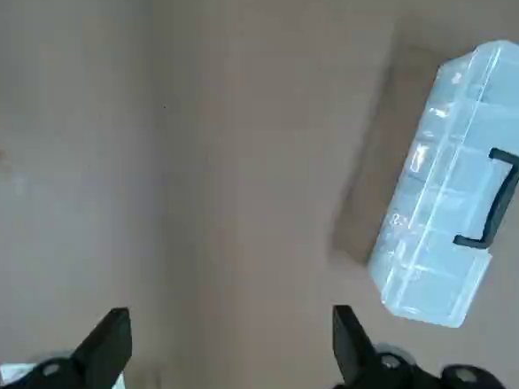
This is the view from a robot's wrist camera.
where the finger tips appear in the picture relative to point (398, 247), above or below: below
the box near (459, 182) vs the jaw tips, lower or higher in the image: higher
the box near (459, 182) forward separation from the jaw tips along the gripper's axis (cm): 31.1
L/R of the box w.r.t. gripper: right
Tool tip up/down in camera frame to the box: up
